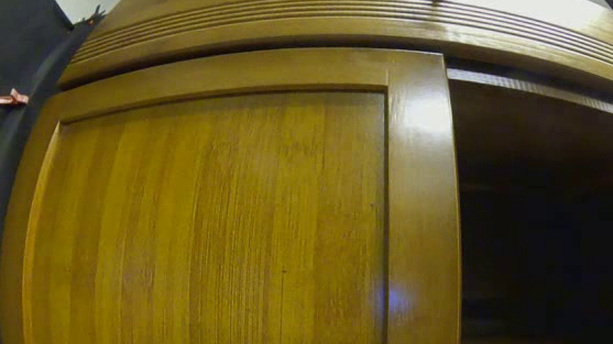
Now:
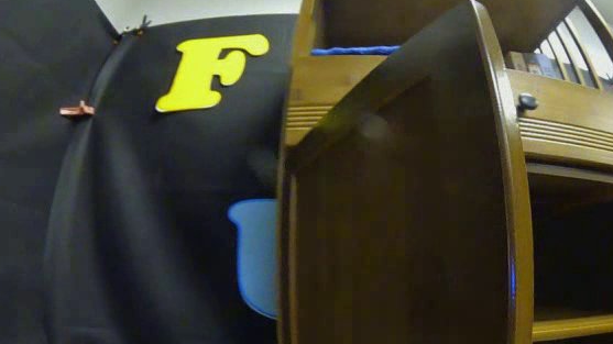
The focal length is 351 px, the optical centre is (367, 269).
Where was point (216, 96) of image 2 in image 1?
hidden
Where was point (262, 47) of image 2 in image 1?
hidden
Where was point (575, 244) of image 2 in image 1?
[570, 248]
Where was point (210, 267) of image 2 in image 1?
hidden
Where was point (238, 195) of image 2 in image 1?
hidden
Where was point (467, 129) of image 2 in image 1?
moved
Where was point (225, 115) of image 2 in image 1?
hidden
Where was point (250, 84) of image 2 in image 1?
hidden
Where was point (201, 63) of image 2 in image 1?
hidden
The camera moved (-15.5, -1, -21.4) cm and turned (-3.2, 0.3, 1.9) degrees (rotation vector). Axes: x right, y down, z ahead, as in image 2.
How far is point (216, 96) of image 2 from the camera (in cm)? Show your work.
Match in image 1: hidden, so can't triangulate
Depth: about 78.1 cm
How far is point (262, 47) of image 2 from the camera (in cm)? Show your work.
Match in image 1: hidden, so can't triangulate
Depth: about 82.4 cm
